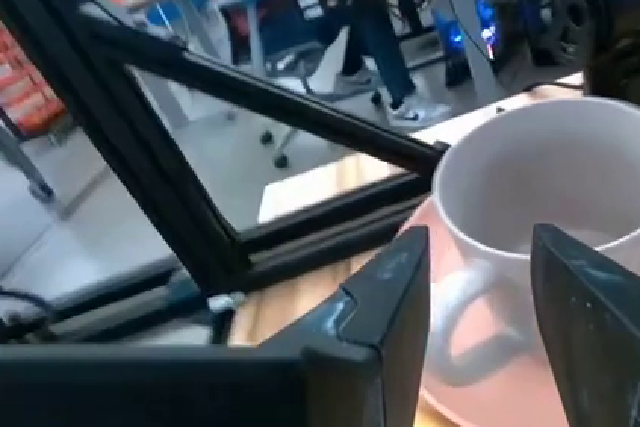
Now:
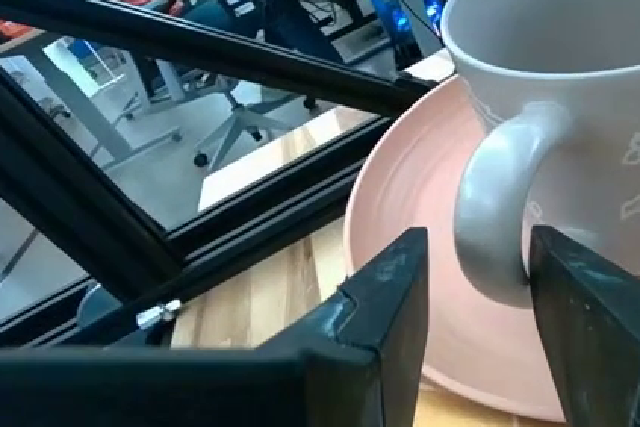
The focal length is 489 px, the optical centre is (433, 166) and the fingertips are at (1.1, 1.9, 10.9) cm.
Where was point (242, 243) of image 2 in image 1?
[297, 256]
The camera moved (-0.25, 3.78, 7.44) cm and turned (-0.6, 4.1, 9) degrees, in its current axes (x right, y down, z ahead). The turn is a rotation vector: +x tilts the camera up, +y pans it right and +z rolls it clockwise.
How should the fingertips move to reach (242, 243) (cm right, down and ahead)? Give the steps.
In image 1: (297, 256)
Lens distortion: small
Corrected for the turn = (297, 256) rotated by (0.6, -4.1, -9) degrees = (275, 276)
Parallax in x = 275 - 242 = 33 px
Pixels from centre = 275 - 433 = -158 px
Depth = (focal length * move right - pixels from centre * move ahead) / parallax = (489 * (-0.25) - (-158) * 7.44) / 33 = (-122.25 - (-1175.52)) / 33 = 1053.27 / 33 = 31.9 cm
Right of the camera = (x - centre x) * depth / focal length = (242 - 433) * 31.9 / 489 = -12.5 cm
Down from the camera = (y - centre y) * depth / focal length = (243 - 166) * 31.9 / 489 = 5.0 cm
Offset = (right, down, depth) - fingertips = (-12.5, 5.0, 31.9) - (1.1, 1.9, 10.9) = (-13.6, 3.1, 21.0) cm
Would closing now pinch that exact spot? no
